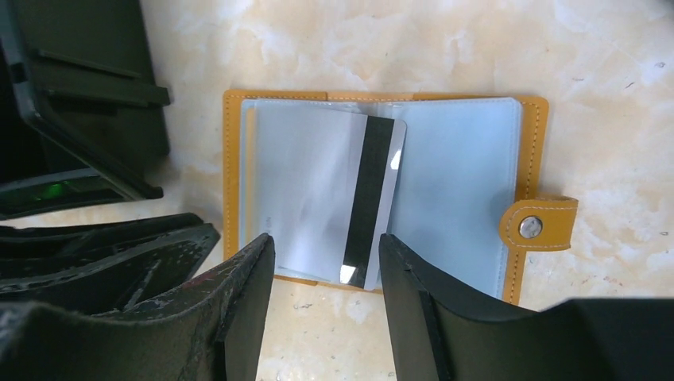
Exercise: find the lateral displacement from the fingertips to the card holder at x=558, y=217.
0.096 m right.
